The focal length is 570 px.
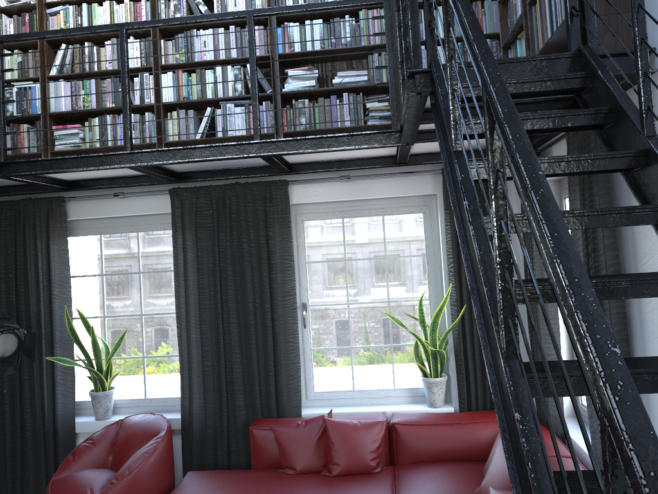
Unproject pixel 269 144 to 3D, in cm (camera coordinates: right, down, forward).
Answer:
(-37, -49, 352)

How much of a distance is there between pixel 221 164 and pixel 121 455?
215 cm

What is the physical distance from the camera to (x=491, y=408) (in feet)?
13.6

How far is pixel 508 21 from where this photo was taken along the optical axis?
349 centimetres

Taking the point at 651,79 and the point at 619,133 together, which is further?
the point at 619,133

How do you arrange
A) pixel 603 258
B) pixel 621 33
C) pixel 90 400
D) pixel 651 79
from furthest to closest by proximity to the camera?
pixel 90 400, pixel 603 258, pixel 621 33, pixel 651 79

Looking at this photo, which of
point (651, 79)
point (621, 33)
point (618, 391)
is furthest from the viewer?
point (621, 33)

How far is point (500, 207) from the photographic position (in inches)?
46.7

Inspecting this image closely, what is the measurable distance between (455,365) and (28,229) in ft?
11.5

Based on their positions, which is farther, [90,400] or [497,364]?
[90,400]

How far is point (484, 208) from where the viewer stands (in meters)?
4.19

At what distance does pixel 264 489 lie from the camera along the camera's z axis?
3518 millimetres

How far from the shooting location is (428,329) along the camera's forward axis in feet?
14.5

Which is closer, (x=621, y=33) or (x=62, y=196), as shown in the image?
(x=621, y=33)

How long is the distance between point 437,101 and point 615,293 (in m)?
1.10

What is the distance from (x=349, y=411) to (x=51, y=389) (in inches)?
91.1

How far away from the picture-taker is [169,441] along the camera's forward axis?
3.89 m

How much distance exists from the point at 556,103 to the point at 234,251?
2.54m

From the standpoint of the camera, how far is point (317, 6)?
3.51 metres

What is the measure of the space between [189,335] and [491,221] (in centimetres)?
345

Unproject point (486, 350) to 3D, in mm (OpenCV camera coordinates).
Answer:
(390, 312, 1409)

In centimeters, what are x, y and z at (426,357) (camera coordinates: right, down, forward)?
(73, 99, 423)

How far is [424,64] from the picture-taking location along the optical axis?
4.10 metres
